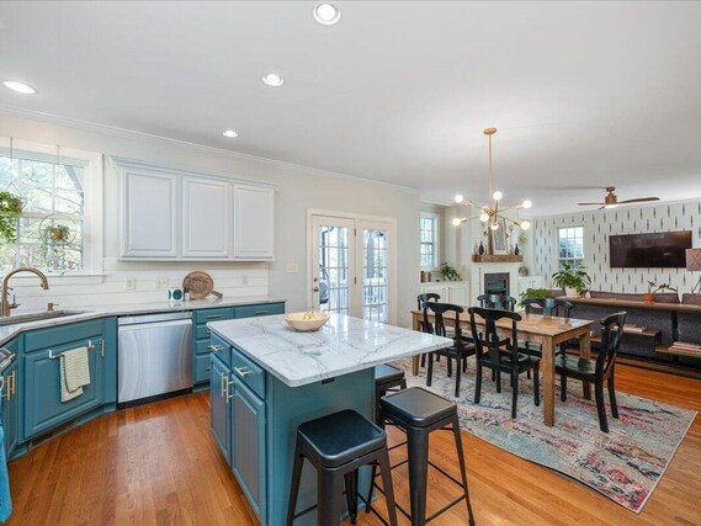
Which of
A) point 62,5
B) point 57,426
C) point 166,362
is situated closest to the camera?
point 62,5

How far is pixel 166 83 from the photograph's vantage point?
2.43 meters

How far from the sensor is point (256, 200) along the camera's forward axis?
12.7ft

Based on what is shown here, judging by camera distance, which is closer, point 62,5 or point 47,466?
point 62,5

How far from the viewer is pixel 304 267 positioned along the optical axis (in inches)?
178

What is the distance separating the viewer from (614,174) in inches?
188

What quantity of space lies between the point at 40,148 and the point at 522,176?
579 cm

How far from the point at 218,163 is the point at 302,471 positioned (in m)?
3.49

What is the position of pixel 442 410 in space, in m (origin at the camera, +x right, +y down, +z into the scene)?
(0.44, 0.71, 1.56)

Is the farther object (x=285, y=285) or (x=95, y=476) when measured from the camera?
(x=285, y=285)

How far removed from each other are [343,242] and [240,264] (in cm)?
154

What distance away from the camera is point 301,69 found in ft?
7.37

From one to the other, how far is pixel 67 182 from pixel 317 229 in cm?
270

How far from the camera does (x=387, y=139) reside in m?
3.52

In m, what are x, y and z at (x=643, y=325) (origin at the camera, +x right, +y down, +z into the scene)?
(3.89, 0.83, 4.32)

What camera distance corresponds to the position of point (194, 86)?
248 cm

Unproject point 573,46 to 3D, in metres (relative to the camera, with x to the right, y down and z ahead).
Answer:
(1.35, -1.32, 1.98)

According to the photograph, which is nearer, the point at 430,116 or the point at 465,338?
the point at 430,116

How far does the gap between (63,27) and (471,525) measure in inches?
137

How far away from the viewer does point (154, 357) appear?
3.04 m

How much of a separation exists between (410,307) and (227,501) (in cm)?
427

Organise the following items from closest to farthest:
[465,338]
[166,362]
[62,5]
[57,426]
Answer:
[62,5]
[57,426]
[166,362]
[465,338]

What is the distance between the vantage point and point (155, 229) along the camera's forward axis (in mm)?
3266
